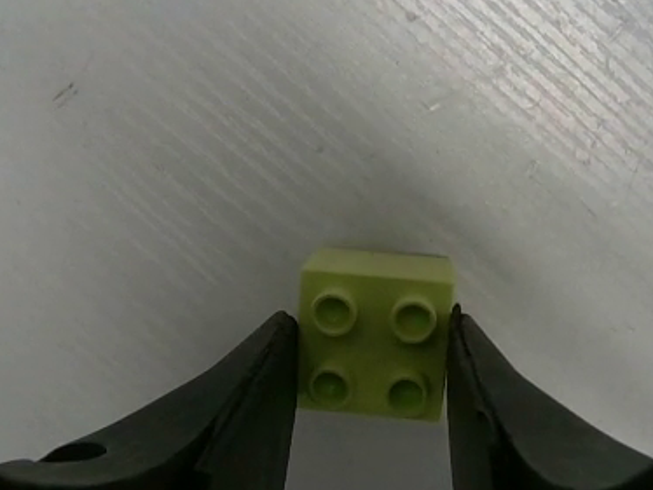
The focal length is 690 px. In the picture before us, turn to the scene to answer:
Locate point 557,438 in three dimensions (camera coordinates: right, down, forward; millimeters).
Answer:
(28, 23, 79)

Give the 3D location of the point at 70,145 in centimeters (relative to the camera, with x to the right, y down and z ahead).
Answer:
(-5.7, -2.2, 16.0)

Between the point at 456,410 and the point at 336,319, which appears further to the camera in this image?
the point at 336,319

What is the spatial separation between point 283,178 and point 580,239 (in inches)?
2.70

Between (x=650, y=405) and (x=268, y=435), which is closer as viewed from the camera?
(x=268, y=435)

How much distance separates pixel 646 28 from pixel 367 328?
8.7 centimetres

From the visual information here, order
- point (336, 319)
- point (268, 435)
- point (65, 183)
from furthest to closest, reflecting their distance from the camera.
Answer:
point (65, 183), point (336, 319), point (268, 435)

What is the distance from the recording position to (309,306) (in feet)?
0.464

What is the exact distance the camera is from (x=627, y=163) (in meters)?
0.146

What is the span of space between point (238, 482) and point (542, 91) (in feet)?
0.336

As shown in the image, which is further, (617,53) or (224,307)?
(224,307)

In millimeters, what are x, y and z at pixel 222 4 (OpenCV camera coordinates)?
(-22, -52, 150)

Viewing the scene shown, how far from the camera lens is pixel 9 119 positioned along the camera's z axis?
0.528 ft

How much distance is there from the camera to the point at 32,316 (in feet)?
0.558

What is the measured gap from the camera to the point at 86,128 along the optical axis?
0.522 ft

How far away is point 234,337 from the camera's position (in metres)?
0.165

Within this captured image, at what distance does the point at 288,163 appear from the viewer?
0.155m

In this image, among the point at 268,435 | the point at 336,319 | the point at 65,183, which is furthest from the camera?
the point at 65,183

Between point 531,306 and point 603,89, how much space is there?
5.1 cm

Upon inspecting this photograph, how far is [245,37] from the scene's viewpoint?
15.1 cm

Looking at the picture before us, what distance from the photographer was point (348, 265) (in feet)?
0.472

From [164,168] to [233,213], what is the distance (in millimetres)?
18
